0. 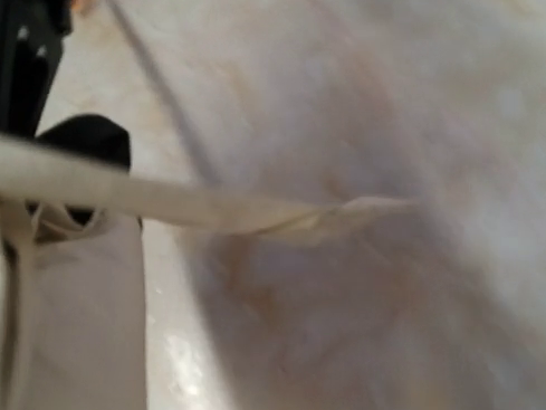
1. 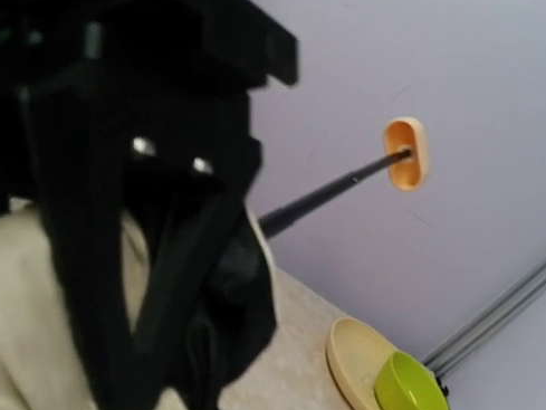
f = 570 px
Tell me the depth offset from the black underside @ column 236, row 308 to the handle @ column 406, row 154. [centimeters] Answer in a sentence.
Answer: The difference in camera distance, the handle @ column 406, row 154 minus the black underside @ column 236, row 308, is 25.7 cm.
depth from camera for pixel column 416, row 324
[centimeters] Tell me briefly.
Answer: The depth of pixel column 416, row 324 is 96.4 cm.
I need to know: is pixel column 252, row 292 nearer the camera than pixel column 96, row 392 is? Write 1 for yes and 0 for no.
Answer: 0
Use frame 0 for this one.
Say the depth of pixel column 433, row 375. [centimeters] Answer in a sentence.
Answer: Pixel column 433, row 375 lies at roughly 18.9 cm from the camera.
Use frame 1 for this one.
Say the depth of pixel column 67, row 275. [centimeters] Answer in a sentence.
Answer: The distance from the camera to pixel column 67, row 275 is 11.9 cm.
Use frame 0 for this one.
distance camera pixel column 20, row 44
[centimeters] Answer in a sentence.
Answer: Relative to the camera, pixel column 20, row 44 sits at a depth of 16.1 cm.
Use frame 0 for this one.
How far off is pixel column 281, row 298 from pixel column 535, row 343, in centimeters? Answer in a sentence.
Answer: Taking depth into account, pixel column 535, row 343 and pixel column 281, row 298 are 10.0 cm apart.
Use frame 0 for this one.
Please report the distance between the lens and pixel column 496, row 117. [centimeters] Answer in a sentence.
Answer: The range from the camera to pixel column 496, row 117 is 23.2 cm.
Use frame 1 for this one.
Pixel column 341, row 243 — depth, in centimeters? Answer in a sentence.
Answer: Looking through the camera, pixel column 341, row 243 is about 87.0 cm away.
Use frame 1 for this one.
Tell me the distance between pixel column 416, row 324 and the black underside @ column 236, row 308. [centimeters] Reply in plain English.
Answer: Straight-line distance, pixel column 416, row 324 to the black underside @ column 236, row 308: 86.9 cm.
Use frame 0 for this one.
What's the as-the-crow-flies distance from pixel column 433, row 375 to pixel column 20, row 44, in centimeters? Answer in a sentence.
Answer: The vector from pixel column 433, row 375 to pixel column 20, row 44 has a length of 17.3 cm.
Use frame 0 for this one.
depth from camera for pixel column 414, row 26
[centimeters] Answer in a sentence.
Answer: From the lens, pixel column 414, row 26 is about 28.0 cm away.
